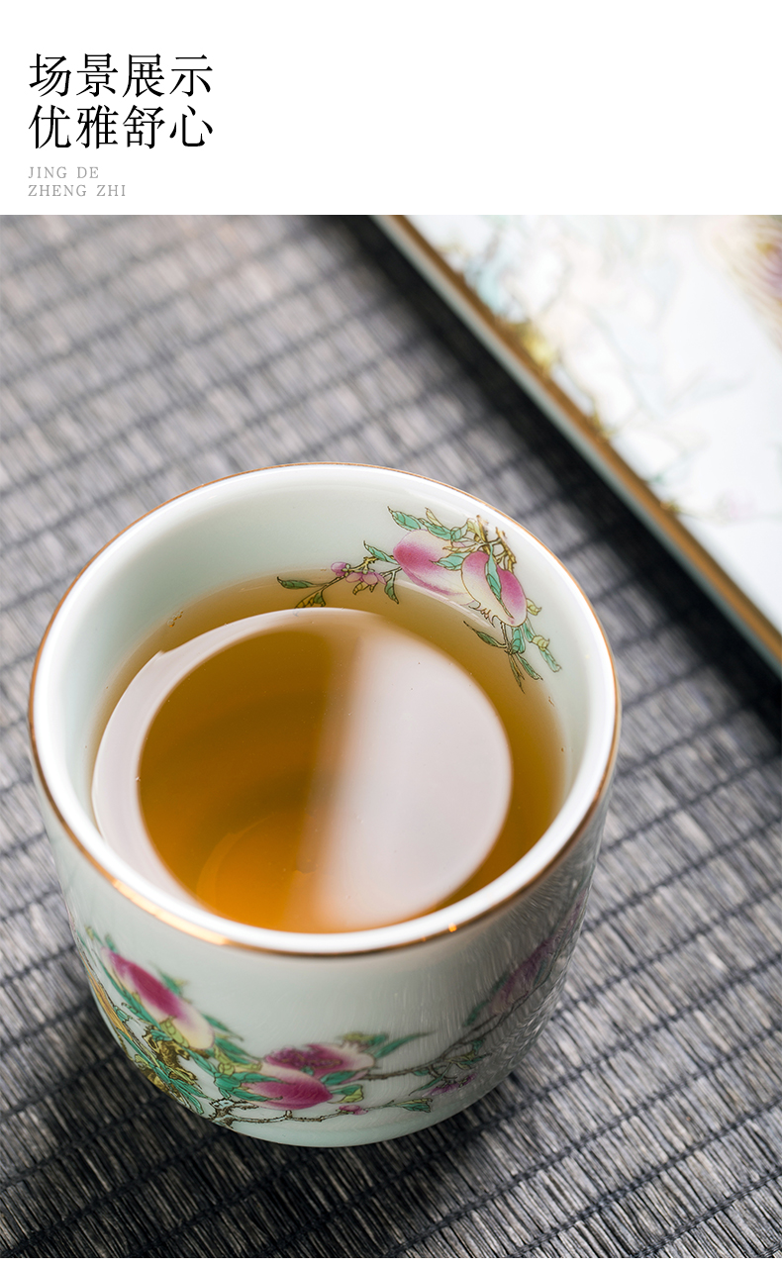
Check the photo: how much farther is the point at 519,736 than the cup rim at 338,939?
by 2.2 inches
Depth reading at the point at 389,695?
Approximately 10.7 inches.
Depth of the point at 285,906 from the viewer?
Close to 9.8 inches.
distance from camera to the point at 199,745?
Estimated at 10.5 inches.
Tell me how far it is between the point at 285,906 and the cup rim at 338,939.
Looks like 1.7 inches.
